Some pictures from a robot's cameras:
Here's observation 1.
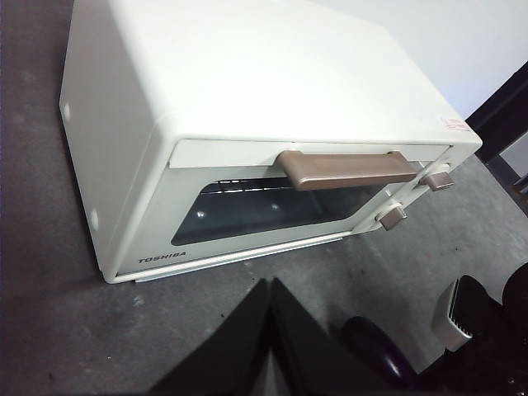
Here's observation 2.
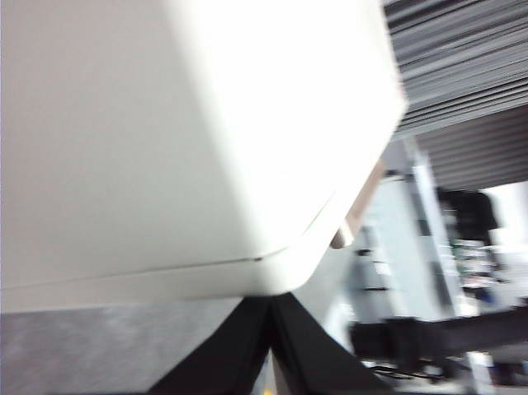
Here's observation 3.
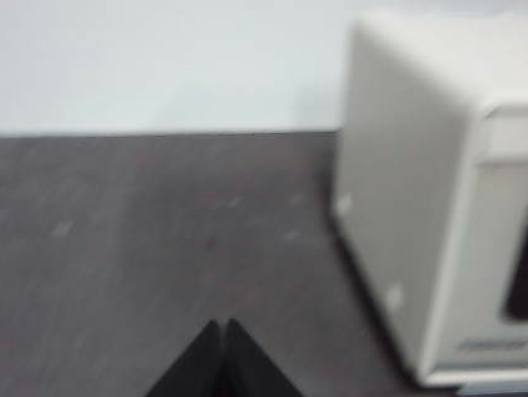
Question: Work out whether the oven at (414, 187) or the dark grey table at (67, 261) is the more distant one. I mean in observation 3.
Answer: the dark grey table

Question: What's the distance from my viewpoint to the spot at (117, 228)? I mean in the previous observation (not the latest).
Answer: 10.9 cm

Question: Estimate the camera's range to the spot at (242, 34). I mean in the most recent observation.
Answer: 70.7 cm

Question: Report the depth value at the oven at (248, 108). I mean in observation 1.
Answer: 23.2 cm

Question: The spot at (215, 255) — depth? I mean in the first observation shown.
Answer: 36.6 cm

